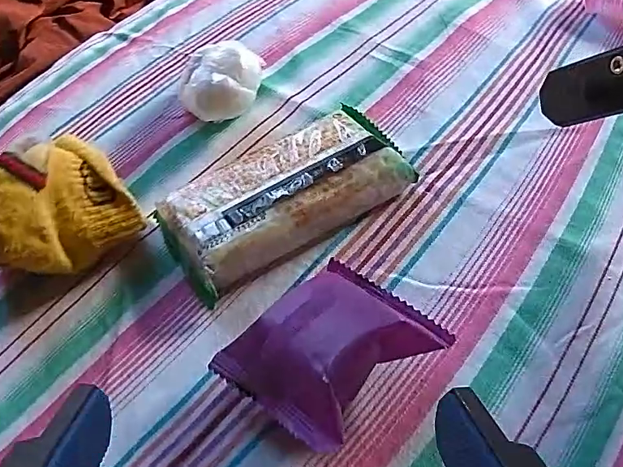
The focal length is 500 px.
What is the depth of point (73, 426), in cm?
9.4
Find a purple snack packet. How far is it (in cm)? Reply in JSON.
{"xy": [307, 355], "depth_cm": 14.4}
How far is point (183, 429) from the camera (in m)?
0.168
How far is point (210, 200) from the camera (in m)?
0.203
